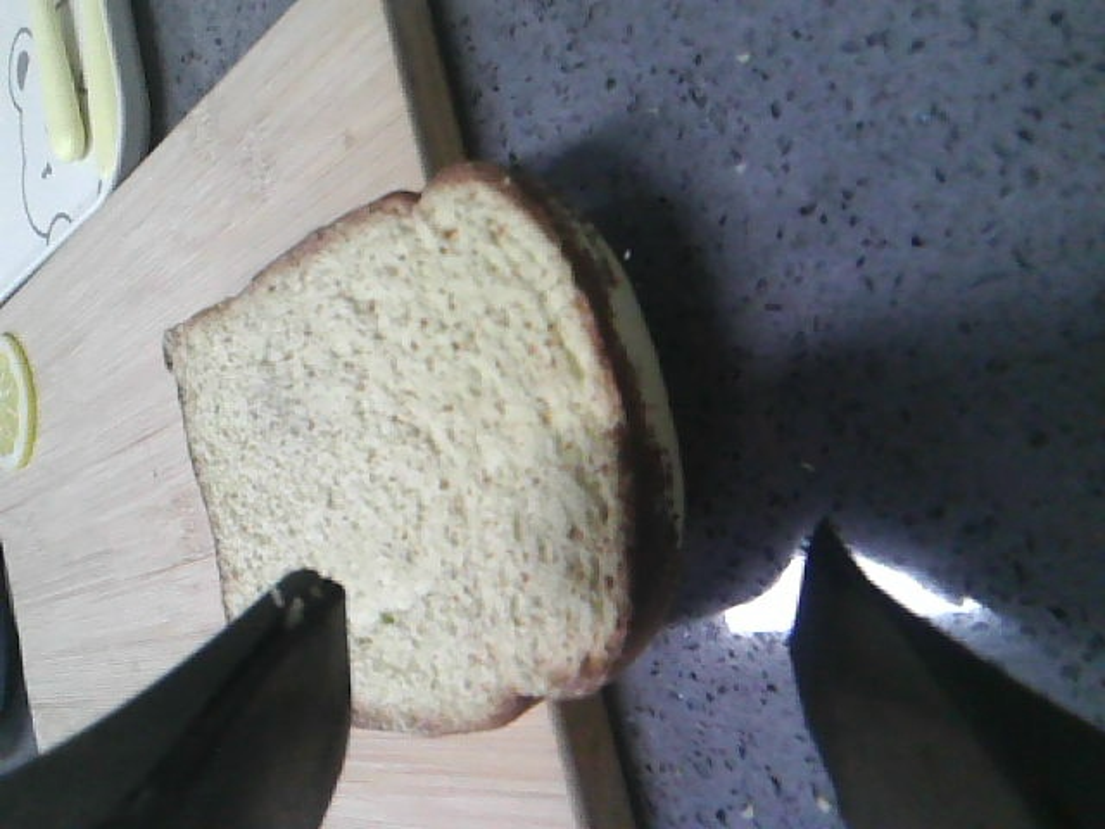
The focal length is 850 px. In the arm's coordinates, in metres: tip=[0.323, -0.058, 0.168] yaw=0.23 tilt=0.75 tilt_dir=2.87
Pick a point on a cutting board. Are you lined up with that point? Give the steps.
Cutting board: at (313, 128)
Spot straight below the gripper: (771, 548)
Offset right in the picture ≈ -0.117 m
Offset up in the picture ≈ 0.099 m
Picture right, in the arm's axes = (cos(yaw), sin(yaw)) = (cos(0.23), sin(0.23)) = (0.974, 0.228)
Picture up, in the arm's axes = (-sin(yaw), cos(yaw)) = (-0.228, 0.974)
Move = offset right × picture right + offset up × picture up = -0.117 × (0.974, 0.228) + 0.099 × (-0.228, 0.974) = (-0.137, 0.070) m
New position = tip + move = (0.323, -0.058) + (-0.137, 0.070) = (0.186, 0.012) m
Length of the move = √((-0.137)² + 0.070²) = 0.154 m
Lined up (within 0.02 m)? 0.154 ≥ 0.02, so no
